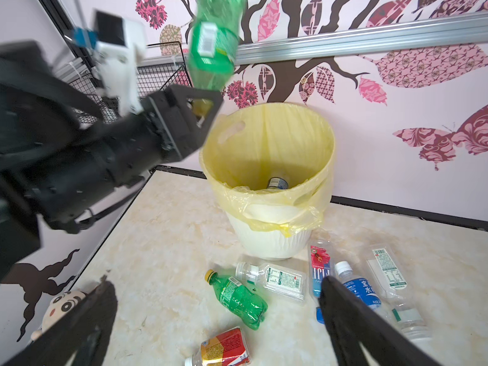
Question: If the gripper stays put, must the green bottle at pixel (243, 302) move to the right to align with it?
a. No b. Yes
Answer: a.

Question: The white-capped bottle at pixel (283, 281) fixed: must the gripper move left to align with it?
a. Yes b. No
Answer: b.

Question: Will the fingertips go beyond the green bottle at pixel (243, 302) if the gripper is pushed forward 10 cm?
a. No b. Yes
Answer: a.

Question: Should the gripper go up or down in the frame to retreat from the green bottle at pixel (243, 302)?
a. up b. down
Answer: a.

